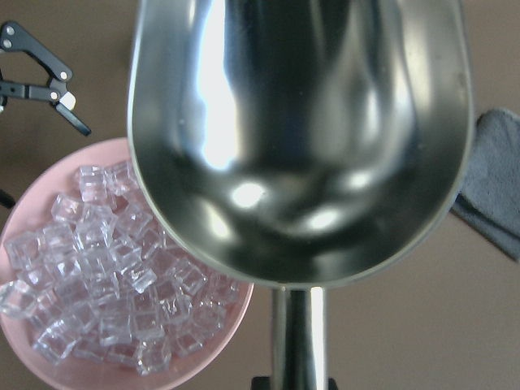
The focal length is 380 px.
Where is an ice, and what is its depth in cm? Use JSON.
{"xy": [19, 296], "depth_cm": 27.7}
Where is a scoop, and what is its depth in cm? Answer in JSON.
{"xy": [301, 130], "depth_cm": 13.3}
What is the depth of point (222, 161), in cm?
12.8
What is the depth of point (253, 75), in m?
0.13
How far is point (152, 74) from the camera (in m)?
0.11
